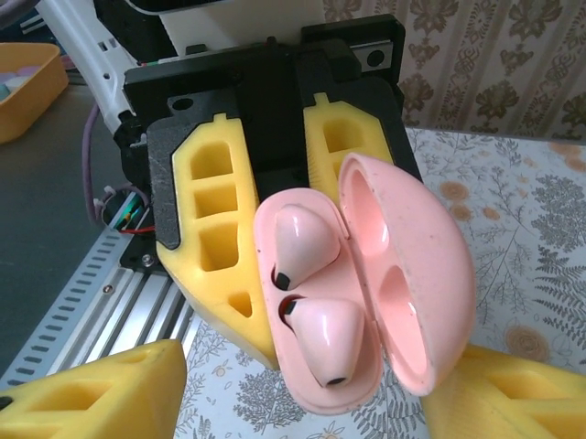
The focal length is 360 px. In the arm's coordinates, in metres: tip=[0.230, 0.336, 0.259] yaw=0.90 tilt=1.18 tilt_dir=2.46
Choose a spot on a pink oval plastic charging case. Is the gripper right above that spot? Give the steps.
Pink oval plastic charging case: at (404, 265)
Going straight down, the gripper lands at: (300, 355)
Offset right in the picture ≈ 0.017 m
Offset up in the picture ≈ -0.002 m
Picture right, in the arm's axes = (cos(yaw), sin(yaw)) = (cos(0.90), sin(0.90)) = (0.622, 0.783)
Picture up, in the arm's axes = (-sin(yaw), cos(yaw)) = (-0.783, 0.622)
Move = offset right * picture right + offset up * picture up = 0.017 * (0.622, 0.783) + (-0.002) * (-0.783, 0.622) = (0.012, 0.012) m
Goal = tip + move = (0.230, 0.336) + (0.012, 0.012) = (0.242, 0.348) m
Length of the move = sqrt(0.012^2 + 0.012^2) = 0.017 m
Lined up (within 0.02 m)? 0.017 < 0.02, so yes
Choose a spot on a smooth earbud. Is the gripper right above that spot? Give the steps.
Smooth earbud: at (308, 244)
Going straight down, the gripper lands at: (300, 355)
Offset right in the picture ≈ 0.001 m
Offset up in the picture ≈ 0.007 m
Picture right, in the arm's axes = (cos(yaw), sin(yaw)) = (cos(0.90), sin(0.90)) = (0.622, 0.783)
Picture up, in the arm's axes = (-sin(yaw), cos(yaw)) = (-0.783, 0.622)
Move = offset right * picture right + offset up * picture up = 0.001 * (0.622, 0.783) + 0.007 * (-0.783, 0.622) = (-0.005, 0.005) m
Goal = tip + move = (0.230, 0.336) + (-0.005, 0.005) = (0.225, 0.341) m
Length of the move = sqrt((-0.005)^2 + 0.005^2) = 0.007 m
Lined up (within 0.02 m)? 0.007 < 0.02, so yes
